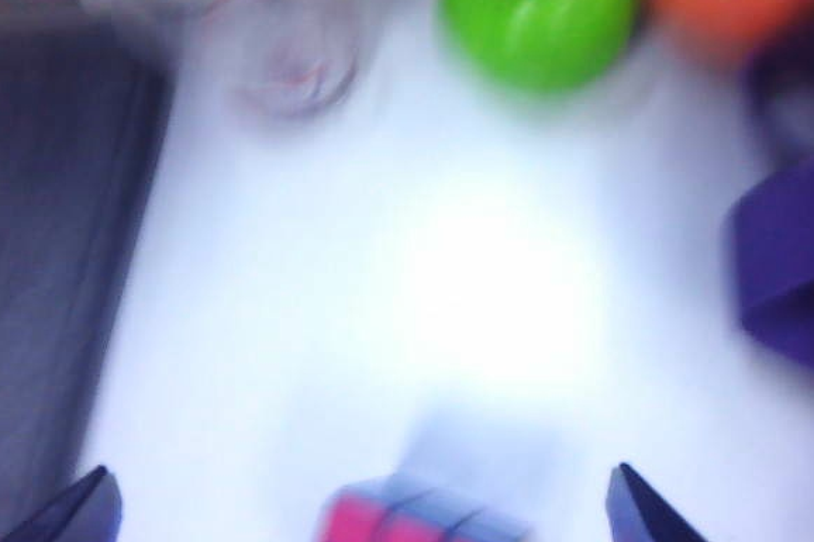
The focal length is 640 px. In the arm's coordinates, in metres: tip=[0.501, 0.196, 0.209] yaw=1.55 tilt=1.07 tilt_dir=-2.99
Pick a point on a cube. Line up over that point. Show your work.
Cube: pixel (424, 531)
Spot straight below the gripper: (543, 536)
Offset right in the picture ≈ -0.028 m
Offset up in the picture ≈ -0.002 m
Picture right, in the arm's axes = (cos(yaw), sin(yaw)) = (cos(1.55), sin(1.55)) = (0.021, 1.000)
Picture up, in the arm's axes = (-sin(yaw), cos(yaw)) = (-1.000, 0.021)
Move = offset right × picture right + offset up × picture up = -0.028 × (0.021, 1.000) + (-0.002) × (-1.000, 0.021) = (0.001, -0.028) m
Target = tip + move = (0.501, 0.196) + (0.001, -0.028) = (0.502, 0.168) m
Length of the move = √(0.001² + (-0.028)²) = 0.028 m
Lined up already (within 0.02 m)? 0.028 ≥ 0.02, so no
